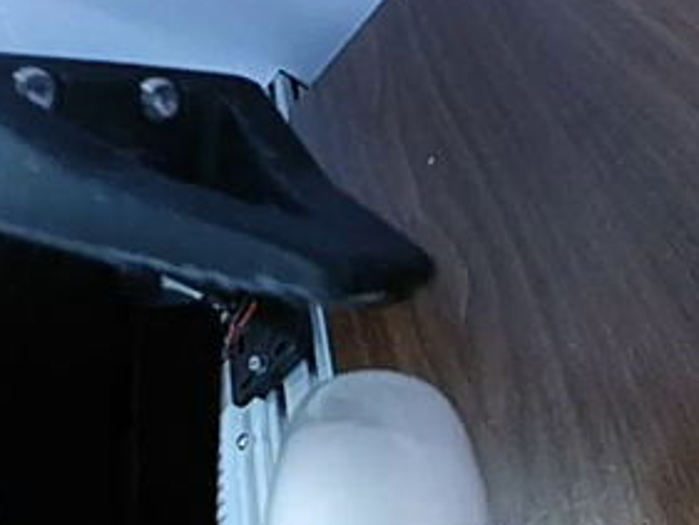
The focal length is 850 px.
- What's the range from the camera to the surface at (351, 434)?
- 0.081 metres
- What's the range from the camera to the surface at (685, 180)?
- 0.306 metres
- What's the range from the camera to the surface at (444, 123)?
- 0.464 metres
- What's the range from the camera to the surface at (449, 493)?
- 0.075 metres
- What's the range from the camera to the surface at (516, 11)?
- 0.453 metres
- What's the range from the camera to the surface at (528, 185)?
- 0.383 metres
